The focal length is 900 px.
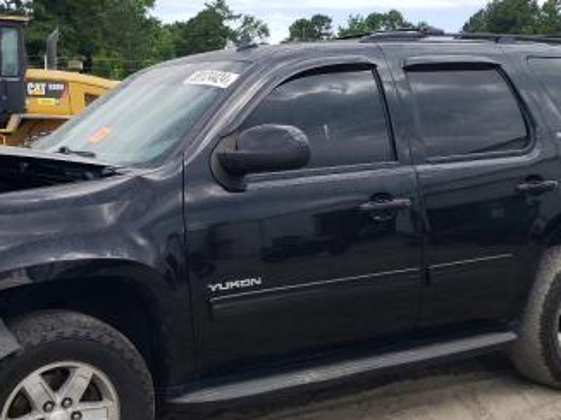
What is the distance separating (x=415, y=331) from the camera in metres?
4.63

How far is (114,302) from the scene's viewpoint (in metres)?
3.94

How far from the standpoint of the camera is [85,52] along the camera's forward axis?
52039 mm

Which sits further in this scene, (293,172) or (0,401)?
(293,172)

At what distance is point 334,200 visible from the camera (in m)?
4.23

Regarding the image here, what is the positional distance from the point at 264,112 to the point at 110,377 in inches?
56.6

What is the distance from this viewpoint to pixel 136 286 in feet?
12.4

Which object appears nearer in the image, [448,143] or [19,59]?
[448,143]

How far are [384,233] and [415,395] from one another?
1.22 metres

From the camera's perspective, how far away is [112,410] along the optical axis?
368cm

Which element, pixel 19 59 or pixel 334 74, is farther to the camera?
pixel 19 59

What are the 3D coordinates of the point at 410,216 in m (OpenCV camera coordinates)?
(0.63, 0.03, 4.46)

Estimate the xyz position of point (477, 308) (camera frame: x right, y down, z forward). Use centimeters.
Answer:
(104, 53, 482)

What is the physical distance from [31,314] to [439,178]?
2153 mm

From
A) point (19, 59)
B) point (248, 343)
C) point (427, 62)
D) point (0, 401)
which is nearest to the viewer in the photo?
point (0, 401)

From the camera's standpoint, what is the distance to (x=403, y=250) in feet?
14.6

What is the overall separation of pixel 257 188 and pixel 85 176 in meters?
0.77

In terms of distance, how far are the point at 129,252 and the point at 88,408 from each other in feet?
2.21

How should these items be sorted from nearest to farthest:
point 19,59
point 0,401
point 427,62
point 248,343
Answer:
1. point 0,401
2. point 248,343
3. point 427,62
4. point 19,59

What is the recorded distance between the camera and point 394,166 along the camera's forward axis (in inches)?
177

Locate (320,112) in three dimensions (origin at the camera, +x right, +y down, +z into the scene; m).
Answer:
(0.19, -0.47, 4.41)

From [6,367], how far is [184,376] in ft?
2.75

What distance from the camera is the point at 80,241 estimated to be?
11.8 ft
